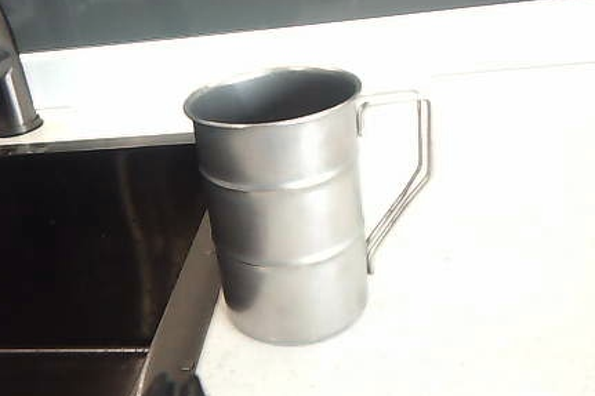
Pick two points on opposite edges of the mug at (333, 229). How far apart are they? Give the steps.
Real size ≈ 11.7 cm
Edge pixels: (298, 67), (353, 321)
Size in pixels = √((353 - 298)² + (321 - 67)²) = 260 px
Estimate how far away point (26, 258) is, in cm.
54.1
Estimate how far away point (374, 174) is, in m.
0.413
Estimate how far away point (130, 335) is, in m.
0.561
